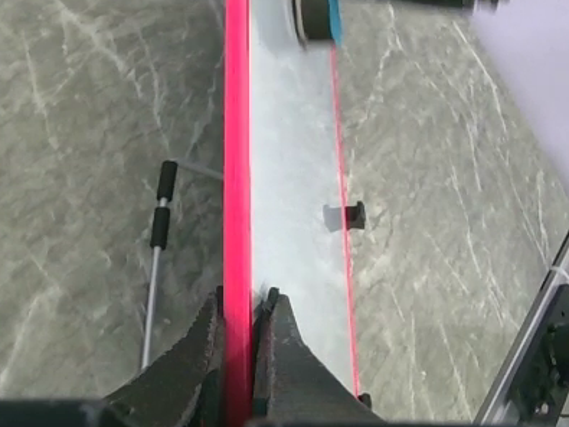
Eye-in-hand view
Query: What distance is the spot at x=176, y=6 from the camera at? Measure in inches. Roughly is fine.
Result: 17 inches
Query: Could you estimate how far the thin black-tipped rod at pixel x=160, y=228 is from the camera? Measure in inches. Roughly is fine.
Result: 14 inches
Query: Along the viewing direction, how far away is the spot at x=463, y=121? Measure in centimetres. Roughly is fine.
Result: 65 centimetres
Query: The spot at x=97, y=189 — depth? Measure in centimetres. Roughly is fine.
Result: 35 centimetres
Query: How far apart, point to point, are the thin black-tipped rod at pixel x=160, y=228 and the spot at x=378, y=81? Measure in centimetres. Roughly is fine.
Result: 30 centimetres
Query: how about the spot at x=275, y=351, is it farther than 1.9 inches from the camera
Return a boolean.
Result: true
